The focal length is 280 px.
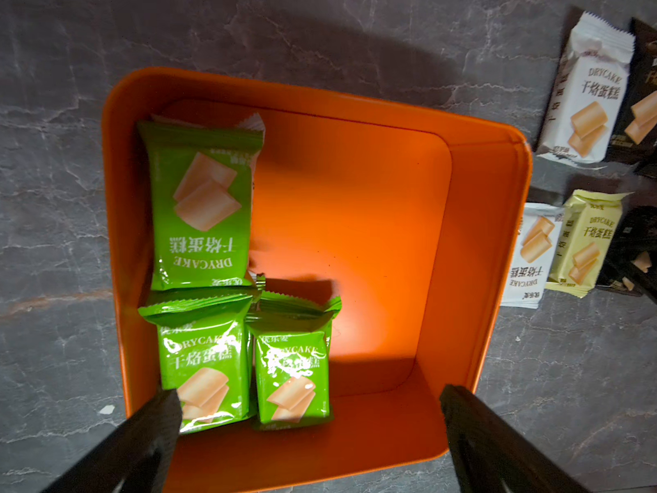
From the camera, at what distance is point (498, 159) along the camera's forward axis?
0.503 feet

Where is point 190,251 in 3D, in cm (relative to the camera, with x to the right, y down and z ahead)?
(-6.7, 0.2, 13.0)

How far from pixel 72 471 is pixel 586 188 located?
335 mm

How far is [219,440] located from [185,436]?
20 millimetres

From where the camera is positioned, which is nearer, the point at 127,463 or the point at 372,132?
the point at 127,463

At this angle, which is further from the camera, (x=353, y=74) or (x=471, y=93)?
(x=471, y=93)

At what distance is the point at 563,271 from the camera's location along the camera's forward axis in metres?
0.234

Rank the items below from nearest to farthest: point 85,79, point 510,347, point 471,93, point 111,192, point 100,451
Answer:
1. point 100,451
2. point 111,192
3. point 85,79
4. point 471,93
5. point 510,347

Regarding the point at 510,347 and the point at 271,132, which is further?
the point at 510,347

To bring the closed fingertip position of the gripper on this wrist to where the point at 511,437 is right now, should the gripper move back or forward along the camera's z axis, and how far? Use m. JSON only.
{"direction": "back", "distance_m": 0.023}

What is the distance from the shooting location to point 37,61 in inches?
4.74

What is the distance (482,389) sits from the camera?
0.268 m

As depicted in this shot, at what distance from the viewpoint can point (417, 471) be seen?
27.2 centimetres

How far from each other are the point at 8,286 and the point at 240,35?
0.178 m

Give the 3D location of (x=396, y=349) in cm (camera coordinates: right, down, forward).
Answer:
(5.2, 7.6, 22.1)

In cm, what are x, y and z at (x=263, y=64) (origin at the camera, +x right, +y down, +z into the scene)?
(-3.6, -9.3, 14.8)

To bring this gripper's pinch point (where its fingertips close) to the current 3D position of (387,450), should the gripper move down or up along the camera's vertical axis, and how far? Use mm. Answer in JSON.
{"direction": "down", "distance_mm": 70}

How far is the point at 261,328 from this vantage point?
15.6cm

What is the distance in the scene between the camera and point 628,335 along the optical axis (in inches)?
12.07

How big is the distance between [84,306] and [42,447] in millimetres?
97

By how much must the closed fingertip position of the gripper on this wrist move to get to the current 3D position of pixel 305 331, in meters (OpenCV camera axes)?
(-0.008, -0.003, 0.065)

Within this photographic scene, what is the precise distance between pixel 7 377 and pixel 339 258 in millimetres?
208

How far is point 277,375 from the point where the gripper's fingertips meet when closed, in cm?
7.4

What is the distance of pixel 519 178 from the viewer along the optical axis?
145 millimetres

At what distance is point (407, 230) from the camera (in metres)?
0.197

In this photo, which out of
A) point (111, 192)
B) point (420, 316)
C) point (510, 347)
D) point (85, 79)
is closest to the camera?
point (111, 192)

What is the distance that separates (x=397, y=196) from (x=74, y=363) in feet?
0.737
